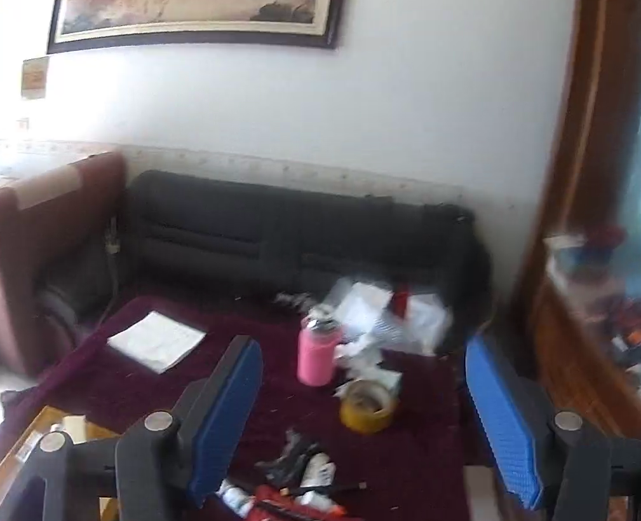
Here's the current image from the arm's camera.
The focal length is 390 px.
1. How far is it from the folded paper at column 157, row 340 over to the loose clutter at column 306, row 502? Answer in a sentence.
The distance separating the folded paper at column 157, row 340 and the loose clutter at column 306, row 502 is roughly 21.7 in.
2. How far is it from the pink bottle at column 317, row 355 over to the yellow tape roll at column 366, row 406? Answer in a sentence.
The distance separating the pink bottle at column 317, row 355 and the yellow tape roll at column 366, row 406 is roughly 5.8 in.
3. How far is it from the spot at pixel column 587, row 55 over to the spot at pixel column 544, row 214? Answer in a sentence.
The distance separating the spot at pixel column 587, row 55 and the spot at pixel column 544, row 214 is roughly 30.0 in.
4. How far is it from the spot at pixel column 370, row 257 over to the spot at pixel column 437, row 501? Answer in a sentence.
The distance separating the spot at pixel column 370, row 257 and the spot at pixel column 437, row 501 is roughly 49.9 in.
